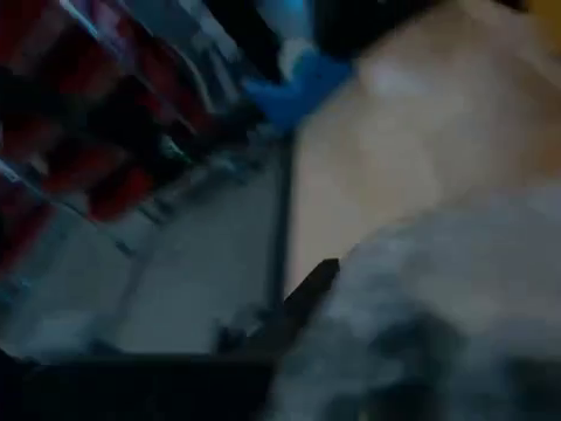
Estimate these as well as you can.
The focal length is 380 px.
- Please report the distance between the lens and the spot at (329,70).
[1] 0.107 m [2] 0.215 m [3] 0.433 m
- 3
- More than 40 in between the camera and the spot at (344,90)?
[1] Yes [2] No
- 2
